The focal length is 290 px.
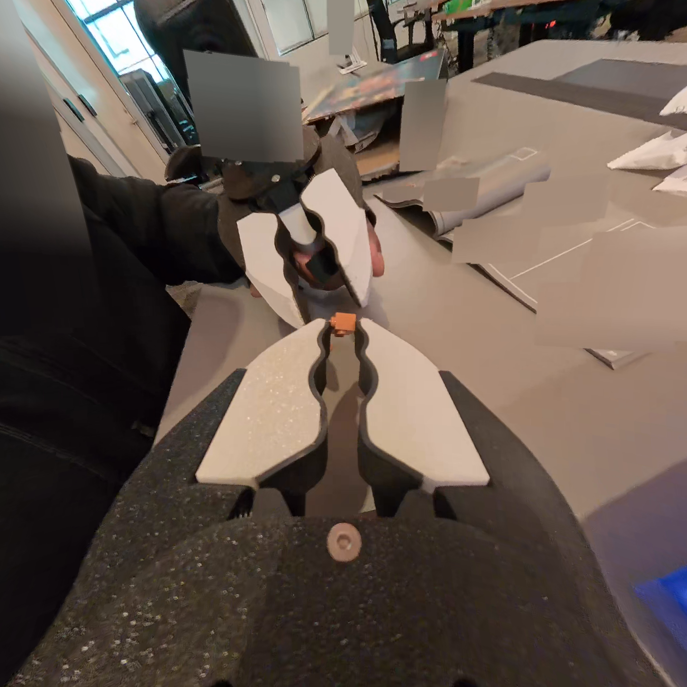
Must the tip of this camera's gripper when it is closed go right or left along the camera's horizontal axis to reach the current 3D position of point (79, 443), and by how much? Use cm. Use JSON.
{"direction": "left", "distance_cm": 18.5}

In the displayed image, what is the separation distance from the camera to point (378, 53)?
3656 mm

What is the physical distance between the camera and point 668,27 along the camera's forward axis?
1676 mm

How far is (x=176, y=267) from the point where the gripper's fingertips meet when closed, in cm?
32.7

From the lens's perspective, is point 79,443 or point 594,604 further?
point 79,443

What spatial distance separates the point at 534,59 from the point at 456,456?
0.86m

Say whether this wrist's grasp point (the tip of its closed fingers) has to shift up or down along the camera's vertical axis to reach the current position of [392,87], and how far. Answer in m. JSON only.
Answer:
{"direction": "up", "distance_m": 0.402}

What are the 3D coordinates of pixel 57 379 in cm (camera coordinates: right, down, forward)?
(-20.0, 2.5, 20.1)

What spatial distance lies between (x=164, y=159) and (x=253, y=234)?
13.778ft

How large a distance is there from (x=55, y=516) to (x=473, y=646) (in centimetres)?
24.7

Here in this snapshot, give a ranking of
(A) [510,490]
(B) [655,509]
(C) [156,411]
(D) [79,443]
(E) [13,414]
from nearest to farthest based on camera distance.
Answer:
(A) [510,490] → (B) [655,509] → (E) [13,414] → (D) [79,443] → (C) [156,411]

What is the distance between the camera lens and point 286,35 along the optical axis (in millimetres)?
4763

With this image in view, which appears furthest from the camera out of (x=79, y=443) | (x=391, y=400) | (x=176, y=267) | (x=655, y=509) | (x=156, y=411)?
(x=176, y=267)

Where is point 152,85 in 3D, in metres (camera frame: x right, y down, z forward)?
(-0.860, -1.162, 1.297)

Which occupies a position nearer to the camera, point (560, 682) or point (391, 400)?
point (560, 682)

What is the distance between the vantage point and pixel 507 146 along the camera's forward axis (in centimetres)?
38.6

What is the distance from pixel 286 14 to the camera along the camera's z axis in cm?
462.7

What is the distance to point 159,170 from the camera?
10.518ft

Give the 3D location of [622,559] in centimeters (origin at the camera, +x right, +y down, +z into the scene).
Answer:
(12.0, 9.3, 12.4)

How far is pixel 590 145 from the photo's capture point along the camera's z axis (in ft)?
1.08

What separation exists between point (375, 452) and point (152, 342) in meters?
0.31

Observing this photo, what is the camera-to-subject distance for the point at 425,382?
3.58 inches

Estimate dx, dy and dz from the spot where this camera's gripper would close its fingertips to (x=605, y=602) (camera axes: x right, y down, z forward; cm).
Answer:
(4.3, 5.1, -9.7)

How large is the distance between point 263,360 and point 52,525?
0.20m

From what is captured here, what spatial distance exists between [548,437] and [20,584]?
0.977 feet

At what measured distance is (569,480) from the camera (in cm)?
14.6
